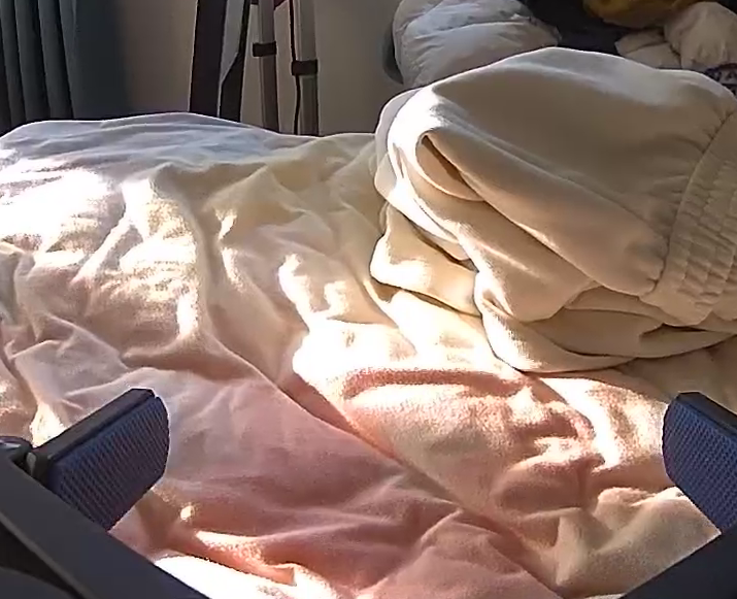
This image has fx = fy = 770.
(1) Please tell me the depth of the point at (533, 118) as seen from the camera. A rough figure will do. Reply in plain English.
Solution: I'd say 467 millimetres.
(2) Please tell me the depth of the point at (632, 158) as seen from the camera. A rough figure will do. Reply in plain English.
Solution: I'd say 463 millimetres.
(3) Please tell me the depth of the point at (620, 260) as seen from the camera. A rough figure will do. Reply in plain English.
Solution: I'd say 442 millimetres.
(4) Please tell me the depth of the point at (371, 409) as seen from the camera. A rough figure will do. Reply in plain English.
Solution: I'd say 431 millimetres.
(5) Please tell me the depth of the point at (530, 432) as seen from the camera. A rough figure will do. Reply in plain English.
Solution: I'd say 411 millimetres.
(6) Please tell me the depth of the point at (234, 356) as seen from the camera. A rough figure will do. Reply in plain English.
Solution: I'd say 490 millimetres.
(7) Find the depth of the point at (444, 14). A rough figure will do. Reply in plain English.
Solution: I'd estimate 1329 millimetres.
